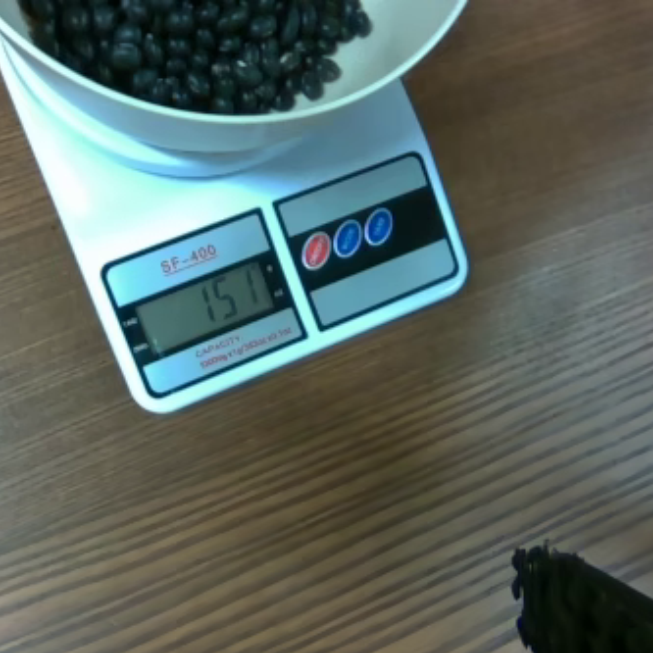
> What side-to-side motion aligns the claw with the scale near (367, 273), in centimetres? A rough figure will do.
5 cm to the right.
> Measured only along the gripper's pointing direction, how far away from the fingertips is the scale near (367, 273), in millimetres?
180 mm.
